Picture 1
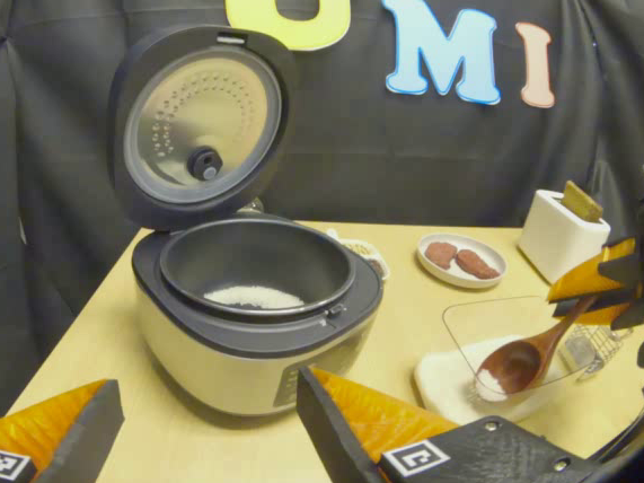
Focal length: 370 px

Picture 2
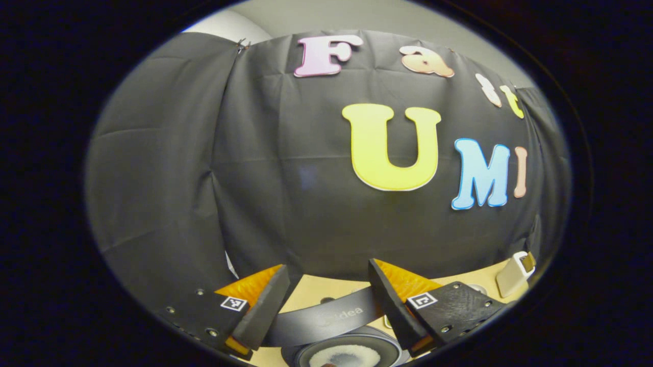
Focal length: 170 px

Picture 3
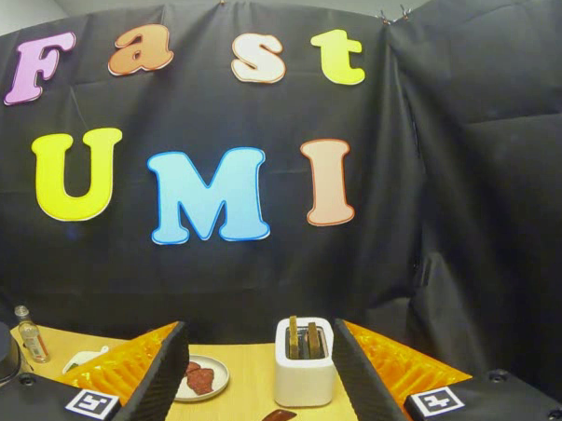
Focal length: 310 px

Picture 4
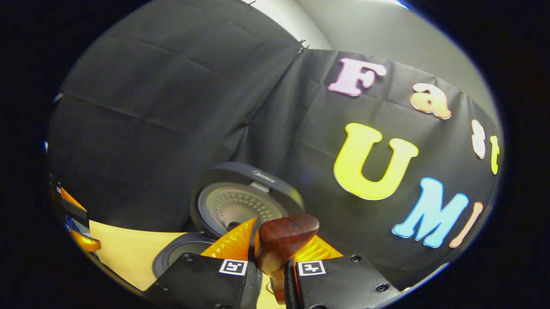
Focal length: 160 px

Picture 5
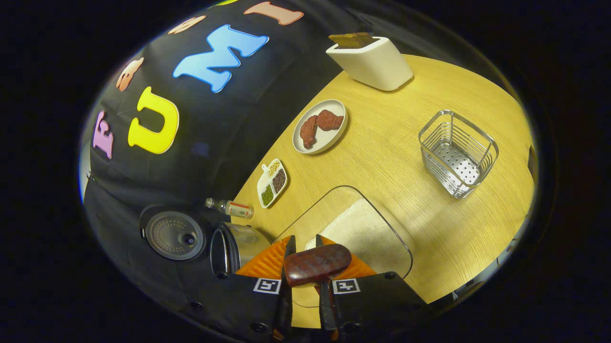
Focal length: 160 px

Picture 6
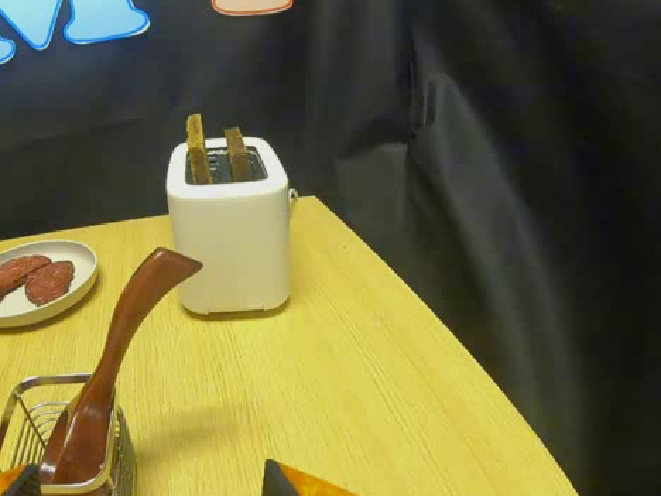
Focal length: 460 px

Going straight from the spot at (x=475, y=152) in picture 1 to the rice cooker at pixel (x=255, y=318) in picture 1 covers 35.9 inches.
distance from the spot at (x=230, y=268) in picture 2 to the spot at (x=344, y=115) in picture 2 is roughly 36.0 inches
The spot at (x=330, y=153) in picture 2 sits 20.2 inches from the camera.
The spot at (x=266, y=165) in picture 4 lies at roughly 35.2 inches from the camera.
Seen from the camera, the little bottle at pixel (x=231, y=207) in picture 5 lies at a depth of 20.8 inches.
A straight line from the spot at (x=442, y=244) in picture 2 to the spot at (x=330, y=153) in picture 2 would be 23.3 inches long.
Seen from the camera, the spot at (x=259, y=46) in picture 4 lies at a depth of 31.0 inches.
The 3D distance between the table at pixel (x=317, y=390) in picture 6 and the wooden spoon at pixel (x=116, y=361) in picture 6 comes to 8.0 inches.
